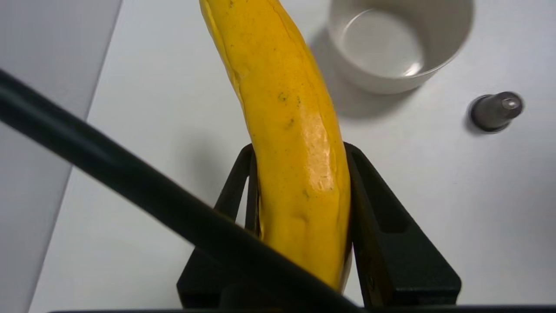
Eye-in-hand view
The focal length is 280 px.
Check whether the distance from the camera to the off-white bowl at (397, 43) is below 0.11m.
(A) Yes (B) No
(B) No

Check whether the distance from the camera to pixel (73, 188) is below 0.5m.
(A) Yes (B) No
(A) Yes

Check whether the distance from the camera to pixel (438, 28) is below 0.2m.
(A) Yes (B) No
(B) No

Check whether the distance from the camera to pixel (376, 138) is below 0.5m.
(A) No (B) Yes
(B) Yes

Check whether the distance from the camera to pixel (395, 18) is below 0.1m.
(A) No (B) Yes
(A) No

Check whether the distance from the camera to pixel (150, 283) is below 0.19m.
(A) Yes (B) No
(B) No

